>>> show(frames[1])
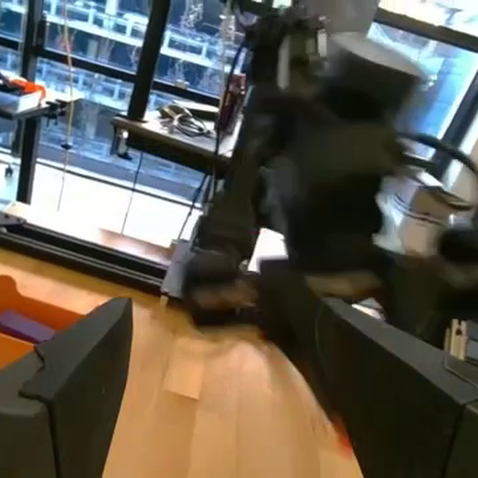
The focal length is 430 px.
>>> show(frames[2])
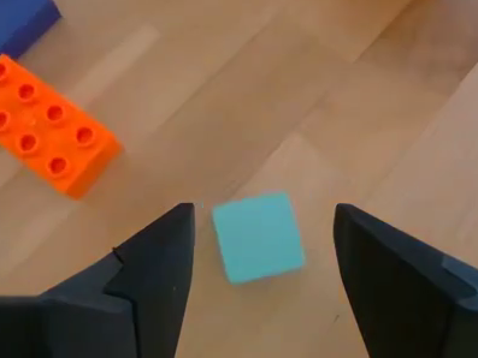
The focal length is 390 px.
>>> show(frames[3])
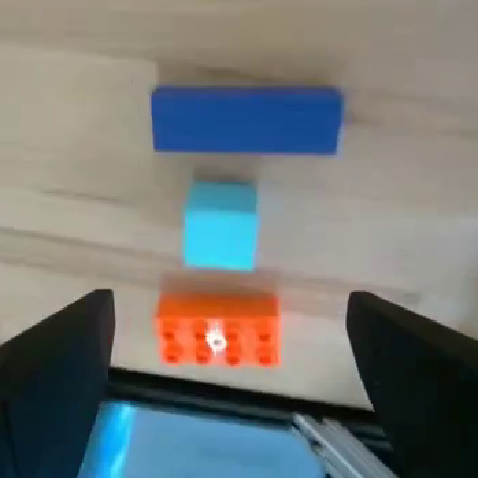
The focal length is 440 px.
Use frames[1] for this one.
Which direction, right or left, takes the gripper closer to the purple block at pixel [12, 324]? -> Left.
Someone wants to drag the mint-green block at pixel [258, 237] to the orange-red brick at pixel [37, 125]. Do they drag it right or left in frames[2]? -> Left.
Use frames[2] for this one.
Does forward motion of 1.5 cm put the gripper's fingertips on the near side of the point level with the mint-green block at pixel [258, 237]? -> Yes.
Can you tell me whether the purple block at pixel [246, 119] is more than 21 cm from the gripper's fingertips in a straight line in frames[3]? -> No.
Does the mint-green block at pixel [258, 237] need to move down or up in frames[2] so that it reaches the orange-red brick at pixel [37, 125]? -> Up.
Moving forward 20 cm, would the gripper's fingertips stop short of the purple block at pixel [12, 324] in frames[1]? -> Yes.
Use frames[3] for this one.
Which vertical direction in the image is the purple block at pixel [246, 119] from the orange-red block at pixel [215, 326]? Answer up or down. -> Up.
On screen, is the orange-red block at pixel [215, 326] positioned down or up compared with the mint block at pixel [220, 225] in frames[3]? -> Down.
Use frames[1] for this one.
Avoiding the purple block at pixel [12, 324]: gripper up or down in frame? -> Up.
